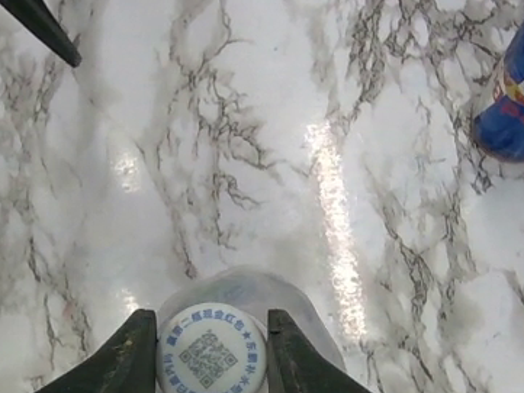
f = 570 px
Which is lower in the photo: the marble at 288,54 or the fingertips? The fingertips
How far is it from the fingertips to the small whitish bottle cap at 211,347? About 0.9 centimetres
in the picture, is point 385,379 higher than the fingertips No
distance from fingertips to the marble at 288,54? About 27.8 centimetres
